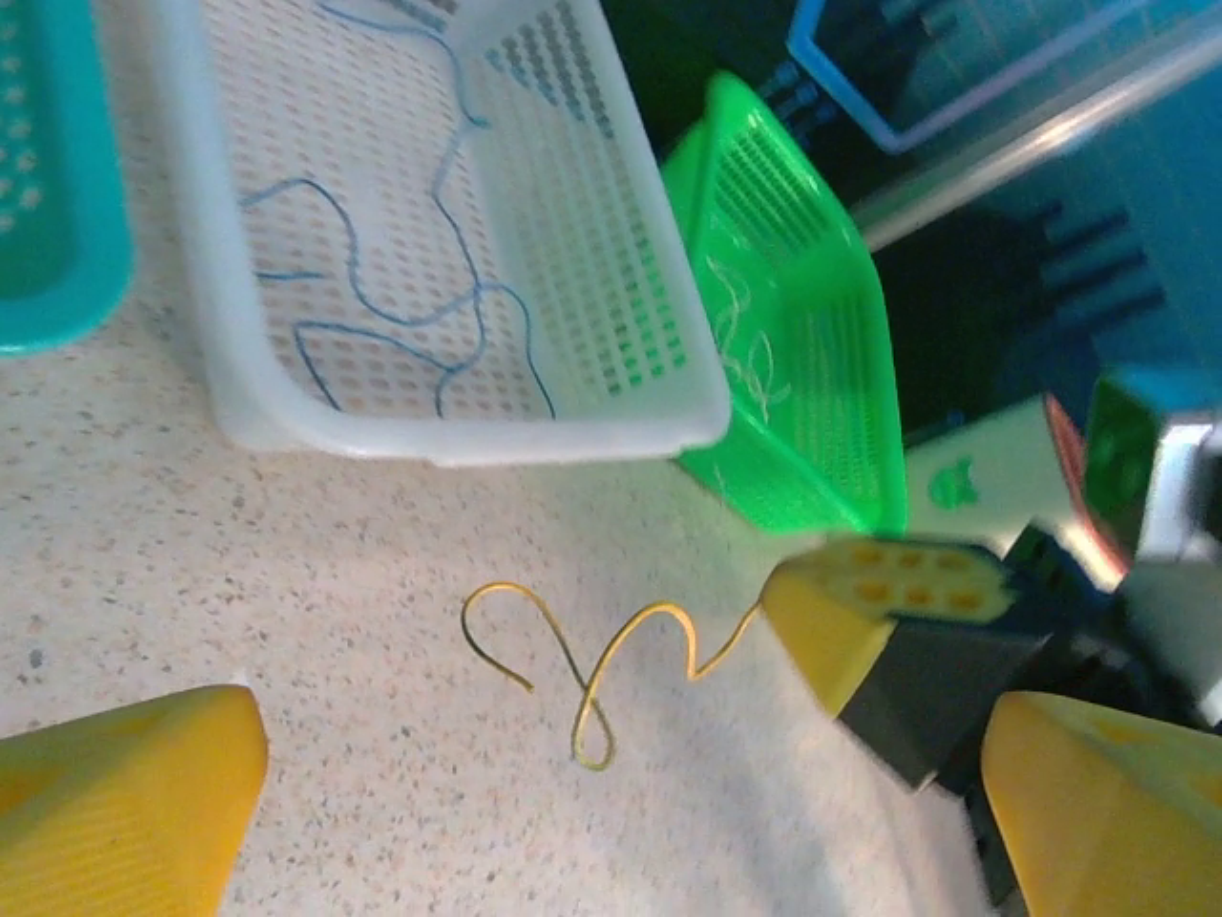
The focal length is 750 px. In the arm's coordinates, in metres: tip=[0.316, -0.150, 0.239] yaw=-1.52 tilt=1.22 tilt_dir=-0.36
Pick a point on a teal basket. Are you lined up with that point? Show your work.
Teal basket: at (65, 239)
Going straight down, the gripper lands at: (75, 836)
Offset right in the image ≈ -0.075 m
Offset up in the image ≈ 0.122 m
Image right, in the arm's axes = (cos(yaw), sin(yaw)) = (cos(-1.52), sin(-1.52)) = (0.051, -0.999)
Image up, in the arm's axes = (-sin(yaw), cos(yaw)) = (0.999, 0.051)
Move = offset right · image right + offset up · image up = -0.075 · (0.051, -0.999) + 0.122 · (0.999, 0.051) = (0.118, 0.081) m
New position = tip + move = (0.316, -0.150) + (0.118, 0.081) = (0.434, -0.069) m
Length of the move = √(0.118² + 0.081²) = 0.143 m
Lined up (within 0.02 m)? 0.143 ≥ 0.02, so no
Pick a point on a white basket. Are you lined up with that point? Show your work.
White basket: at (575, 354)
Going straight down, the gripper lands at: (75, 836)
Offset right in the image ≈ 0.157 m
Offset up in the image ≈ 0.263 m
Image right, in the arm's axes = (cos(yaw), sin(yaw)) = (cos(-1.52), sin(-1.52)) = (0.051, -0.999)
Image up, in the arm's axes = (-sin(yaw), cos(yaw)) = (0.999, 0.051)
Move = offset right · image right + offset up · image up = 0.157 · (0.051, -0.999) + 0.263 · (0.999, 0.051) = (0.271, -0.143) m
New position = tip + move = (0.316, -0.150) + (0.271, -0.143) = (0.587, -0.293) m
Length of the move = √(0.271² + (-0.143)²) = 0.306 m
Lined up (within 0.02 m)? 0.306 ≥ 0.02, so no
